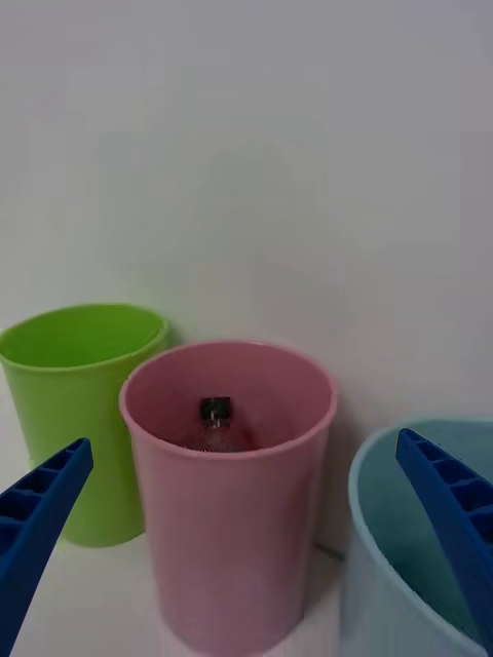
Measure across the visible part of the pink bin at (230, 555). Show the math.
Actual span: about 13.5 cm
Edges: (145, 514), (318, 480)
Span in pixels = sqrt((318 - 145)^2 + (514 - 480)^2) = 176 px
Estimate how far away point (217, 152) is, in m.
0.35
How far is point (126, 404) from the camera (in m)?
0.29
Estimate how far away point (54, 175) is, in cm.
49.1
